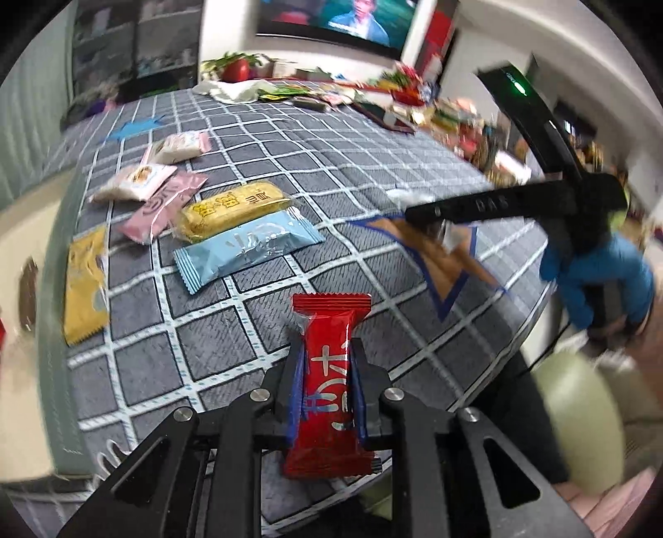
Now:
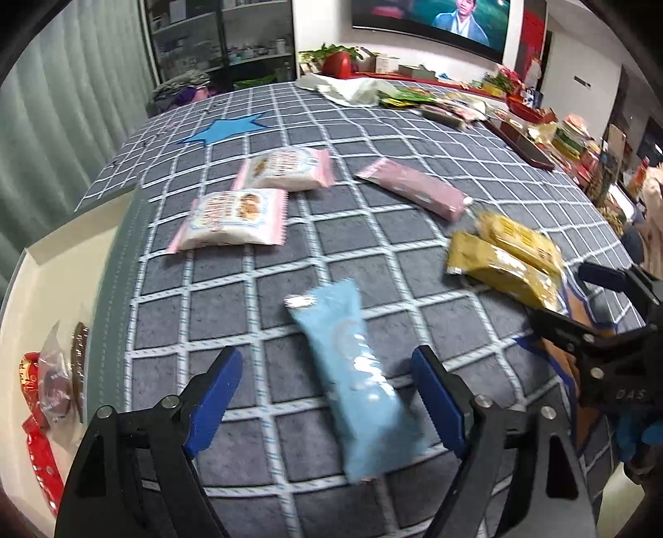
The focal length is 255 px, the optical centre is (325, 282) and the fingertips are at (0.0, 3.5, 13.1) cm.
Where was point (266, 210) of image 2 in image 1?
[153, 176]
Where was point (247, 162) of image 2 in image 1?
[150, 147]
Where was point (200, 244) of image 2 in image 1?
[109, 196]
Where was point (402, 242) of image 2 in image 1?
[253, 175]
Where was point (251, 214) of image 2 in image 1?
[141, 179]
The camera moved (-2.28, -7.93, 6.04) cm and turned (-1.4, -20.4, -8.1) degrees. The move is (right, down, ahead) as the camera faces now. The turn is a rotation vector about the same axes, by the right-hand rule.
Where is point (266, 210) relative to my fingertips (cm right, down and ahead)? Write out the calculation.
Same point in image 1: (153, 176)
Lens distortion: too large to triangulate
Depth by eye ≈ 16.0 cm
Right of the camera ≈ -3.9 cm
Down from the camera ≈ -4.8 cm
Offset = (right, down, depth) − fingertips = (-3.9, -4.8, 16.0) − (0.0, 3.5, 13.1) = (-3.9, -8.3, 2.9) cm
Between the fingers? no
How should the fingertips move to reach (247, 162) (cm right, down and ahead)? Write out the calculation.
Same point in image 1: (150, 147)
Lens distortion: too large to triangulate
Depth by eye ≈ 20.2 cm
Right of the camera ≈ -6.9 cm
Down from the camera ≈ -10.7 cm
Offset = (right, down, depth) − fingertips = (-6.9, -10.7, 20.2) − (0.0, 3.5, 13.1) = (-6.9, -14.2, 7.1) cm
Between the fingers? no
